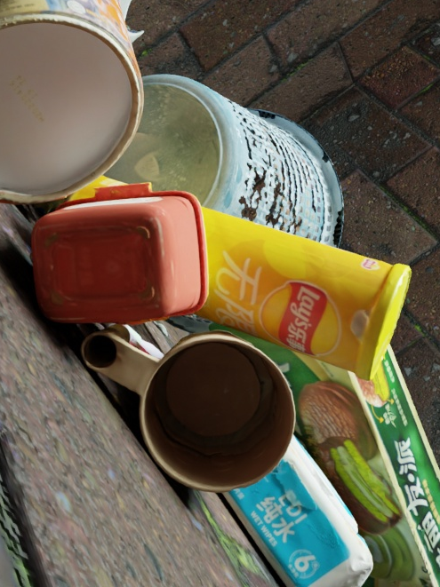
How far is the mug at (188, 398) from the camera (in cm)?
49.1
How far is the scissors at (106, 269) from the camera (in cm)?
62.6
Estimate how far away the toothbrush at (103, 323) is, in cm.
55.9
